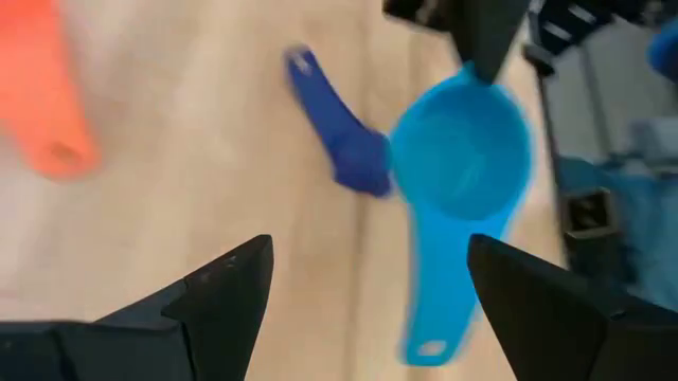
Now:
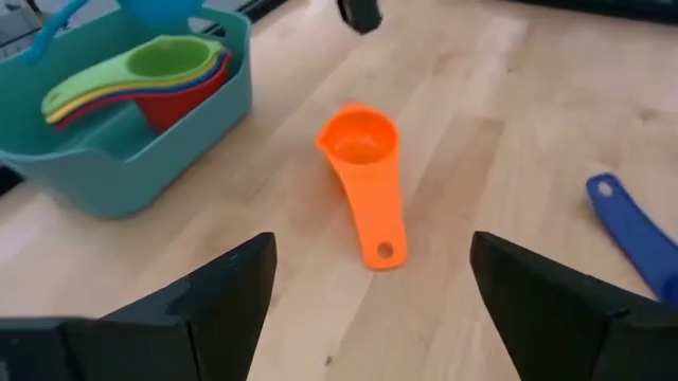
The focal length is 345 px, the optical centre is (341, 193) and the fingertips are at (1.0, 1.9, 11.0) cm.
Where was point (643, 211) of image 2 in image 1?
[332, 87]
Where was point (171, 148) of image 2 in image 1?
out of view
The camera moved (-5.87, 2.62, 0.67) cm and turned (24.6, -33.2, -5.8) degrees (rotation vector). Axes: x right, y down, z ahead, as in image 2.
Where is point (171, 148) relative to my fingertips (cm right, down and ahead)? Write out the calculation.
In image 1: out of view, so can't triangulate
Depth: about 25.3 cm
Right of the camera: about -12.6 cm
Down from the camera: about -3.4 cm
Offset = (right, down, depth) - fingertips = (-12.6, -3.4, 25.3) - (1.0, 1.9, 11.0) = (-13.6, -5.3, 14.3) cm
Between the fingers? no
